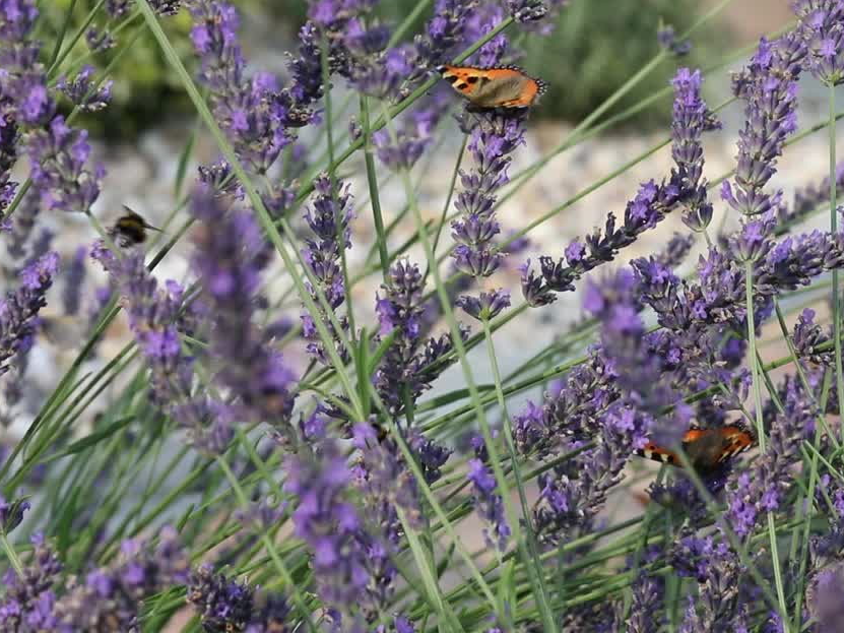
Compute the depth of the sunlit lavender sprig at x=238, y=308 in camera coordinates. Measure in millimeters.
601 millimeters

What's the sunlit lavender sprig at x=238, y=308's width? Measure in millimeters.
16 millimeters

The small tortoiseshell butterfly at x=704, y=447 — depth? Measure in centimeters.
81.9 centimeters

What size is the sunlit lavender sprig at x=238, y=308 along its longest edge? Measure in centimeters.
7.0 centimeters

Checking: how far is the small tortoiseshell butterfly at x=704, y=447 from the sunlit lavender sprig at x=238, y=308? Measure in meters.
0.269 meters

